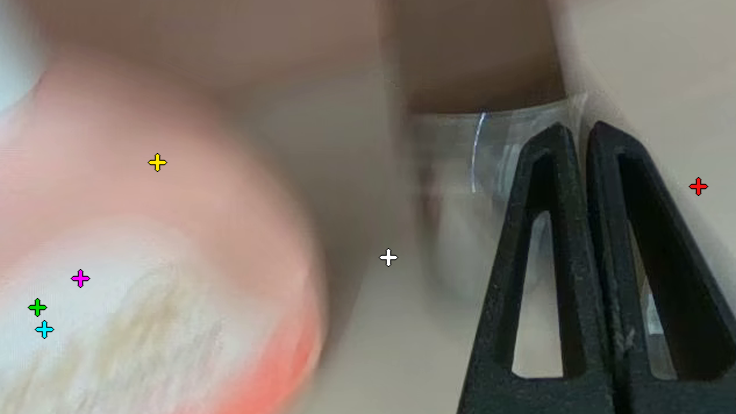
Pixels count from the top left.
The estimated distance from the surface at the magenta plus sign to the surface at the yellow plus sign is three centimetres.
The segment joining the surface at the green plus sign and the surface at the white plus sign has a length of fifteen centimetres.
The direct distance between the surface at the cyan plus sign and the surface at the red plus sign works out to twenty-five centimetres.
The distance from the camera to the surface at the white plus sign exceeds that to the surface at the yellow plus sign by twelve centimetres.
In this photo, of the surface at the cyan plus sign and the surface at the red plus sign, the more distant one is the surface at the red plus sign.
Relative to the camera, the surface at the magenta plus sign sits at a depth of twenty centimetres.
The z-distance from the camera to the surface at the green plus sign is twenty centimetres.
